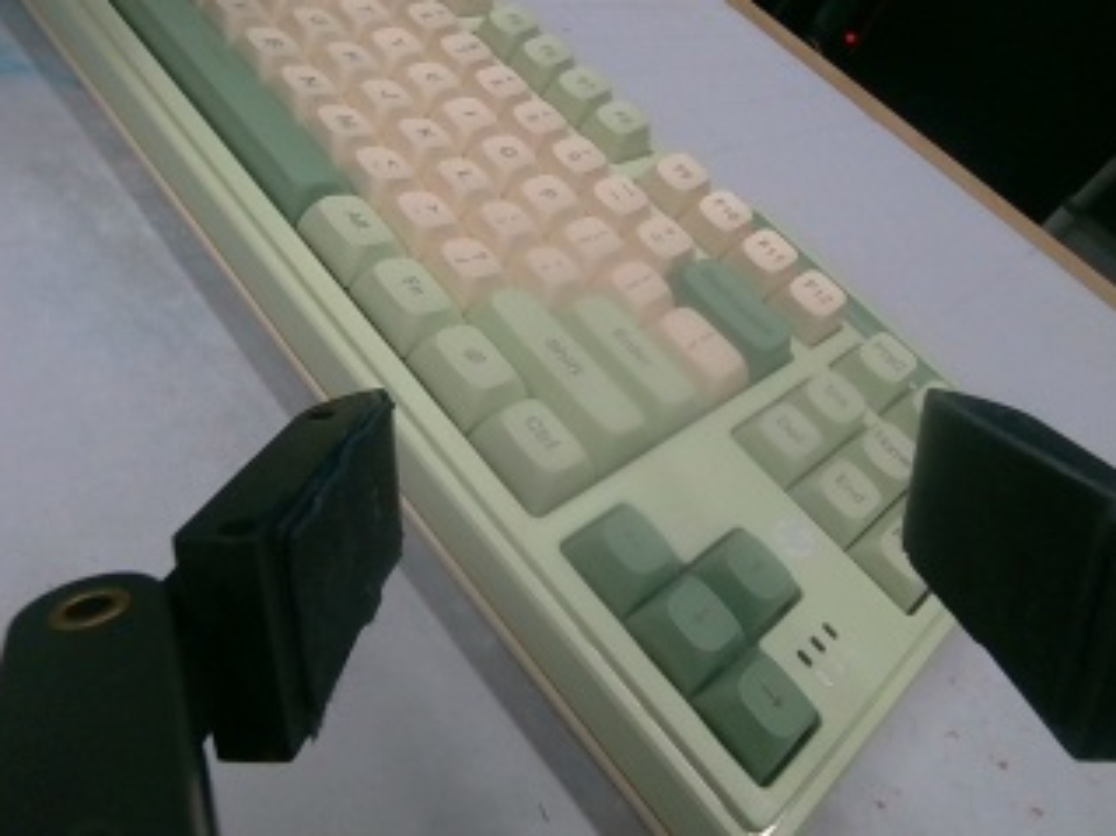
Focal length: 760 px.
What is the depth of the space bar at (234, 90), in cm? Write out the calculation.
Real span ≈ 1.8 cm
Opposite edges: (203, 116), (254, 74)
Apparent span = √((254 - 203)² + (116 - 74)²) = 66 px
Depth = focal length × real span / apparent span = 760 × 1.8 / 66 = 20.7 cm
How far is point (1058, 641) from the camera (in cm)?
7.5
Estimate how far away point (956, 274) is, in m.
0.352
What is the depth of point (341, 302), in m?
0.171
